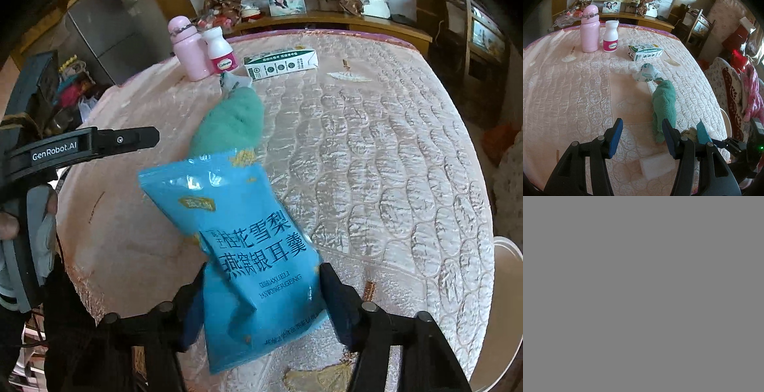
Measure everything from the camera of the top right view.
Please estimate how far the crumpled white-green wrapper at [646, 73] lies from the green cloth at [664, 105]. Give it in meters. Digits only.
0.082
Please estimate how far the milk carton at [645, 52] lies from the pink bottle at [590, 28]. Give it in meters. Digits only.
0.193
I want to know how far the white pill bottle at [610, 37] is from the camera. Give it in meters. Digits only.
0.225
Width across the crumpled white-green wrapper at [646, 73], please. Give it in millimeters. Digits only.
39
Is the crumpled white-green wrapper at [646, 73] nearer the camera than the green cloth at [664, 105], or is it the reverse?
green cloth
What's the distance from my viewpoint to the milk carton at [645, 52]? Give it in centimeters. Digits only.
26.5
